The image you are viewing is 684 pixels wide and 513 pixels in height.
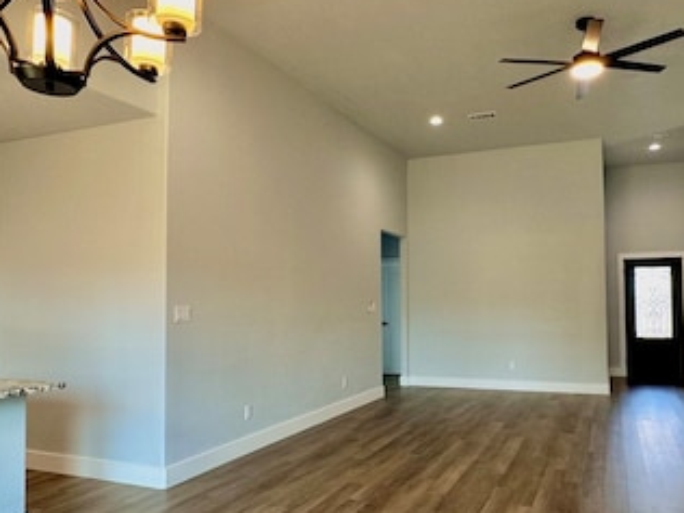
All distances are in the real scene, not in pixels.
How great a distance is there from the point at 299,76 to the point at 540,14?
2.36 m

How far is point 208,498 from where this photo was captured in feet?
12.3

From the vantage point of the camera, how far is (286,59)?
5194 mm

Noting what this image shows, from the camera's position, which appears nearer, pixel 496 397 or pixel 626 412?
pixel 626 412

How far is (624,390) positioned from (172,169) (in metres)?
6.87

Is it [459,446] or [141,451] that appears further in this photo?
[459,446]

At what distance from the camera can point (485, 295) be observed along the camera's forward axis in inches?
317

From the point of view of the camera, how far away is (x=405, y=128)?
283 inches

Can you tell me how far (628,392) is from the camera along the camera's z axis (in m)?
7.49

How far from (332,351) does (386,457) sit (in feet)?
5.94

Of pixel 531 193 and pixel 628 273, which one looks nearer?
pixel 531 193

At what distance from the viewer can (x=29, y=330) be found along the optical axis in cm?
472

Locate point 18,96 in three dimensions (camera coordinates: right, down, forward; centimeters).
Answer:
(-207, -103, 390)

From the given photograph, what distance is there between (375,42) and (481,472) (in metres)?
3.62

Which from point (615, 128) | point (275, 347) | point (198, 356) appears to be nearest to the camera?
point (198, 356)

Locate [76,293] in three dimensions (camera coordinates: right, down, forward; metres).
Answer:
(-2.01, 0.30, 4.52)

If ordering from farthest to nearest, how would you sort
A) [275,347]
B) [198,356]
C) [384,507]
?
[275,347] → [198,356] → [384,507]

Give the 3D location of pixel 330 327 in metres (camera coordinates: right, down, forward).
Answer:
(-0.09, 0.80, 6.18)

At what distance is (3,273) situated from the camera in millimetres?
4938

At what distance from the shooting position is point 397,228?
819 centimetres

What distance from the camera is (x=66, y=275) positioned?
458 centimetres

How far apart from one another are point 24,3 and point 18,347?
2720mm

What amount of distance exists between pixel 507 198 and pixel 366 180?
7.36 ft
